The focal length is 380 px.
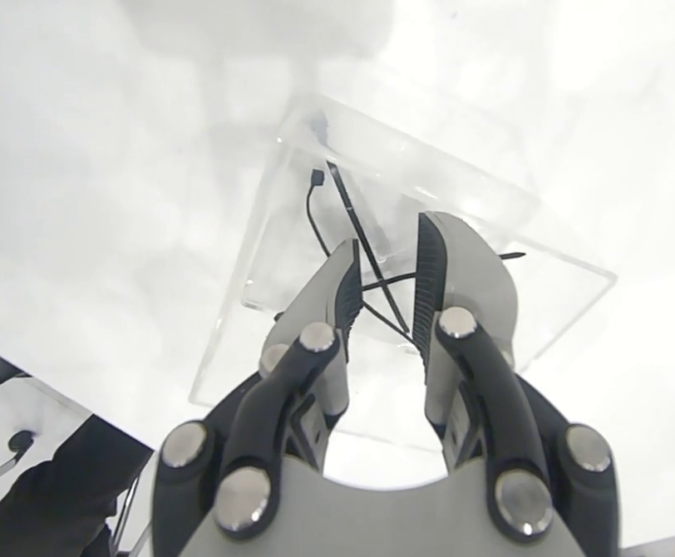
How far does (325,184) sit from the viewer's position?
0.411ft

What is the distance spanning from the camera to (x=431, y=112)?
0.107m

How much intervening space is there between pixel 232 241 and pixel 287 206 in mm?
26

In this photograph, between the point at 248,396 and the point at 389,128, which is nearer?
the point at 248,396

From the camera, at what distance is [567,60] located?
0.094 m

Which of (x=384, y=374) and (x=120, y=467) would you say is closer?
(x=384, y=374)

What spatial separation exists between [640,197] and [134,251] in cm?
18.7

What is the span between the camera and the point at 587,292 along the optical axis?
0.484 ft

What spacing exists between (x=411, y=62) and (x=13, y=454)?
1973mm

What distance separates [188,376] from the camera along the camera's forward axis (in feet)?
0.627

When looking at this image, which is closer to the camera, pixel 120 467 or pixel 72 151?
pixel 72 151

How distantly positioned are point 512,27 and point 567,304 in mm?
116

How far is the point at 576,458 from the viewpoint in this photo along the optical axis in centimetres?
6.4

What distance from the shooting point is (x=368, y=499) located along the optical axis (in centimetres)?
6.4

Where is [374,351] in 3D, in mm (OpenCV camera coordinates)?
(19, 32, 175)

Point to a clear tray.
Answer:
[529, 240]

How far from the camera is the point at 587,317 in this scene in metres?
0.157

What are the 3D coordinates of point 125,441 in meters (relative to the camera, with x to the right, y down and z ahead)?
(-0.380, 0.290, 0.787)
